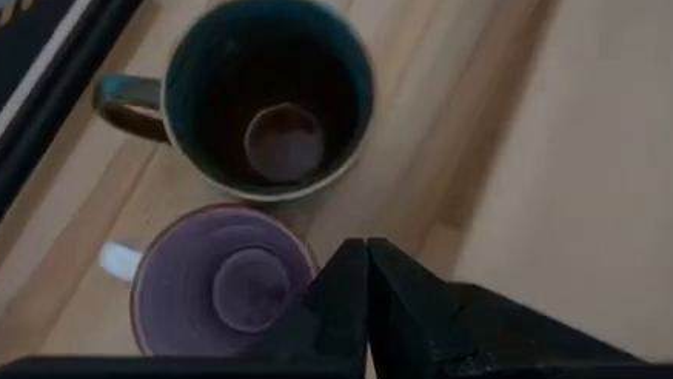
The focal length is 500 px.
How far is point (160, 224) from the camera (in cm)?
32.1
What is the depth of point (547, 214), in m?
0.183
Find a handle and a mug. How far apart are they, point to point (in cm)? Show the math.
Handle: at (125, 91), depth ~ 24.4 cm
Mug: at (257, 103), depth ~ 32.0 cm
Offset in the image plane ~ 5.5 cm
Depth offset = 32.0 - 24.4 = 7.6 cm
Straight-line distance = sqrt(offset in the image plane**2 + depth offset**2) = sqrt(5.5**2 + 7.6**2) = 9.4 cm
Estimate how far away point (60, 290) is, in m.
0.312
